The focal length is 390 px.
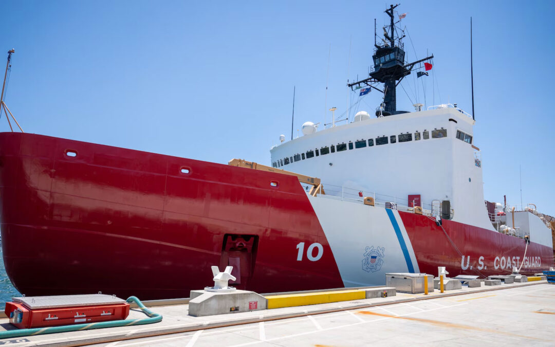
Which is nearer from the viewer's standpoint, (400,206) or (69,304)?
(69,304)

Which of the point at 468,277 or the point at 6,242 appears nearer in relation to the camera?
the point at 6,242

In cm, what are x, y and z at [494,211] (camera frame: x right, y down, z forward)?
(1328, 230, 2366)

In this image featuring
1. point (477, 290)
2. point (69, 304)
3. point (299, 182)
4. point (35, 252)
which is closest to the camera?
point (69, 304)

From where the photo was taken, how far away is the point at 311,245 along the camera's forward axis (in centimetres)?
935

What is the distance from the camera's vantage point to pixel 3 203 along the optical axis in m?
6.79

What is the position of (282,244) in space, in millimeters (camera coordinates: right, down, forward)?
(123, 1616, 8812)

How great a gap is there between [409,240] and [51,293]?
961cm

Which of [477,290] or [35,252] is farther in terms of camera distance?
[477,290]

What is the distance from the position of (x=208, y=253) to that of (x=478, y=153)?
43.7ft

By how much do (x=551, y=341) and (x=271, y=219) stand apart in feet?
17.5

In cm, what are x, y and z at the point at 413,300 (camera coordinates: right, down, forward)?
(325, 305, 926)

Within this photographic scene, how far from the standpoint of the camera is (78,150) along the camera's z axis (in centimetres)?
695

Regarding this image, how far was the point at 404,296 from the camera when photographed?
9602 mm

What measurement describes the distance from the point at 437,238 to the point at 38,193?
11642mm

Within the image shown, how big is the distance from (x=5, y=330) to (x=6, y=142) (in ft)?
11.7

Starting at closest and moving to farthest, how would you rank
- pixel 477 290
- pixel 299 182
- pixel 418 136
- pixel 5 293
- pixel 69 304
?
pixel 69 304
pixel 299 182
pixel 477 290
pixel 418 136
pixel 5 293

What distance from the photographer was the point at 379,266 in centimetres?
1112

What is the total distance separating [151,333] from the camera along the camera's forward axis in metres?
4.97

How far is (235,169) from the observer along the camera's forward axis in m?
8.34

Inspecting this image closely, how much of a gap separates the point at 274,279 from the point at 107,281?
11.4 feet

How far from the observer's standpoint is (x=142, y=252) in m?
7.25

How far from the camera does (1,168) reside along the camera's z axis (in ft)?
22.3
